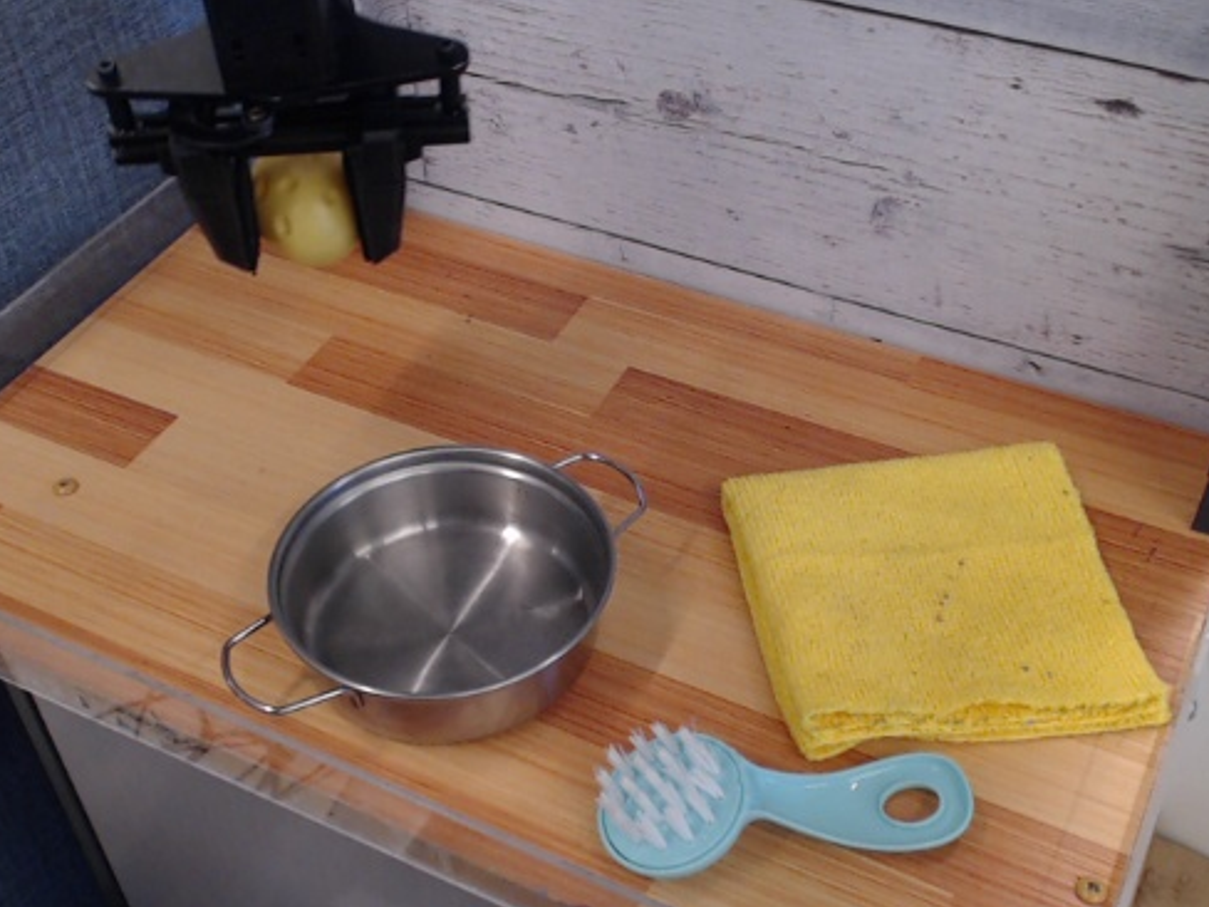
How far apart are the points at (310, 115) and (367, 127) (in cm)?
1.7
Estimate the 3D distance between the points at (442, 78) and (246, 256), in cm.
8.5
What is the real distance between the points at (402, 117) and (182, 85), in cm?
5.9
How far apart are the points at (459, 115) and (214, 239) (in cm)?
8.2
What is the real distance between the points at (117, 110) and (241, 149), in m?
0.034
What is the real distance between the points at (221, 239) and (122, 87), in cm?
5.4
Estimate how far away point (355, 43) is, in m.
0.413
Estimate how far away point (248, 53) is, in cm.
39.0
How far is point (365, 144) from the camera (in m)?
0.417
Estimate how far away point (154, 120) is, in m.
0.421
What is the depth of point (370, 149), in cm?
41.8
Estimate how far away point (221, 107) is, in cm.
42.5
